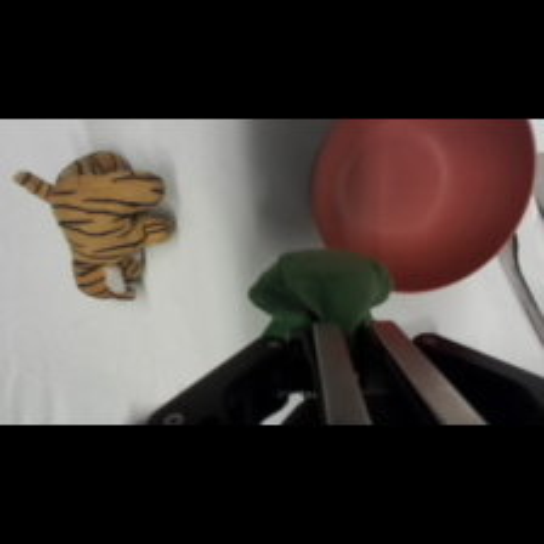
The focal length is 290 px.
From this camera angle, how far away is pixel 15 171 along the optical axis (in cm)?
28.7

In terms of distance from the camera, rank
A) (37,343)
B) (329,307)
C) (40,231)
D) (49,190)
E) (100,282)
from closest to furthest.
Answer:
(329,307) → (49,190) → (100,282) → (40,231) → (37,343)

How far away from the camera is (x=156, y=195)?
0.24 meters

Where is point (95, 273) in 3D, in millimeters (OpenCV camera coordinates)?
(-159, -2, 263)

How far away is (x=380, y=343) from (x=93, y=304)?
326 mm

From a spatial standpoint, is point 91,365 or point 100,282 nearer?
point 100,282

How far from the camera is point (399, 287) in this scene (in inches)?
10.20

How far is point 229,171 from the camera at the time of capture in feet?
0.94

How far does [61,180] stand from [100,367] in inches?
8.89

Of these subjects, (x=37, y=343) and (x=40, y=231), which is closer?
(x=40, y=231)

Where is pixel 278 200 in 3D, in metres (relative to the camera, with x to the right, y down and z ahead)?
(0.005, -0.076, 0.296)

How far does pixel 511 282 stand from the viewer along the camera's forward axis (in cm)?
32.0

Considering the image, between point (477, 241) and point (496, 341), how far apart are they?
0.483 feet

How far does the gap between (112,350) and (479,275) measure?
420mm

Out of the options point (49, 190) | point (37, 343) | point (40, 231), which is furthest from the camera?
point (37, 343)

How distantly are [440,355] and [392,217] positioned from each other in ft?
0.74

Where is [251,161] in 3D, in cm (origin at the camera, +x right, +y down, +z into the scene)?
(-2.1, -11.1, 28.6)

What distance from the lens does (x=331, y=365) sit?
0.296 ft

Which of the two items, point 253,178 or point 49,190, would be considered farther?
point 253,178

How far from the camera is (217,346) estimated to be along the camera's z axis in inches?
13.46

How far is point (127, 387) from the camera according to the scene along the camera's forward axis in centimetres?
35.7

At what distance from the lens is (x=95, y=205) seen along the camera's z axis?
0.750ft

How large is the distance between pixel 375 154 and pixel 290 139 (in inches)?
3.26
